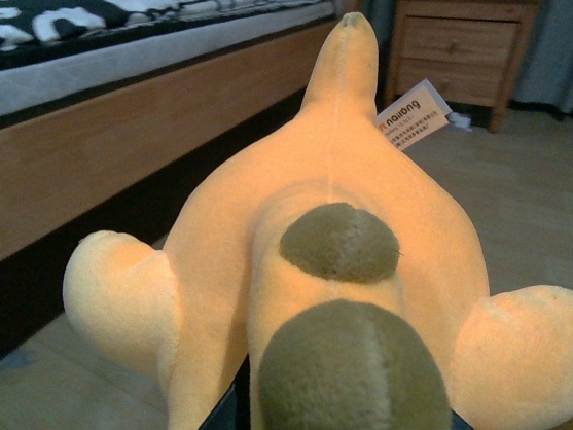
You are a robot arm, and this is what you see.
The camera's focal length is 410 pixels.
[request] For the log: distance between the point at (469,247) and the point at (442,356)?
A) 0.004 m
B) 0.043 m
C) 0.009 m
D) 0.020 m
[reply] B)
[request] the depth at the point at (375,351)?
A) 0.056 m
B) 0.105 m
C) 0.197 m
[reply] A)
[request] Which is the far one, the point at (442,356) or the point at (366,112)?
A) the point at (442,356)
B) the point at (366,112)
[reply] B)
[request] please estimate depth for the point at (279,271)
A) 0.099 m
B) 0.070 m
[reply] B)
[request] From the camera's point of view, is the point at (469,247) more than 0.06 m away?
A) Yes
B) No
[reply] A)
